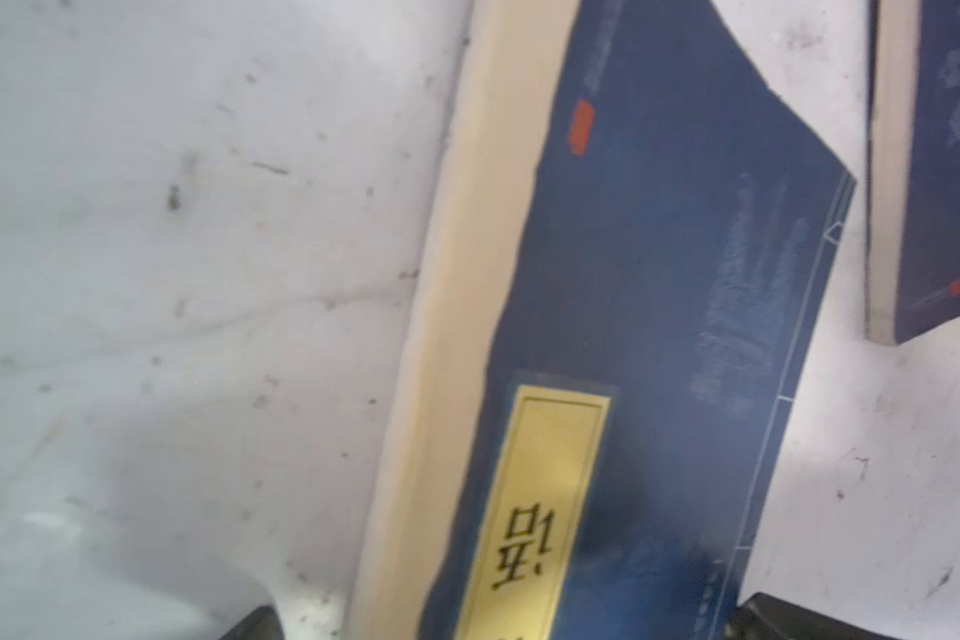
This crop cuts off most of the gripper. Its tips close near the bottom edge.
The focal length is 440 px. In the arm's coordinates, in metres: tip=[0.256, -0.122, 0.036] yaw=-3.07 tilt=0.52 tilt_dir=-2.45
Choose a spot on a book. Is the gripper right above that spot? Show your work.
Book: pixel (642, 199)
Where the gripper would land: (486, 613)
Offset right in the picture ~ 0.040 m
Offset up in the picture ~ 0.088 m
Picture right, in the arm's axes = (cos(yaw), sin(yaw)) = (cos(-3.07), sin(-3.07)) = (-0.997, -0.072)
Picture up, in the arm's axes = (-sin(yaw), cos(yaw)) = (0.072, -0.997)
Move = offset right * picture right + offset up * picture up = 0.040 * (-0.997, -0.072) + 0.088 * (0.072, -0.997) = (-0.034, -0.091) m
New position = tip + move = (0.256, -0.122) + (-0.034, -0.091) = (0.222, -0.213) m
Distance to move = sqrt((-0.034)**2 + (-0.091)**2) = 0.097 m
Lined up (within 0.02 m)? 0.097 >= 0.02, so no
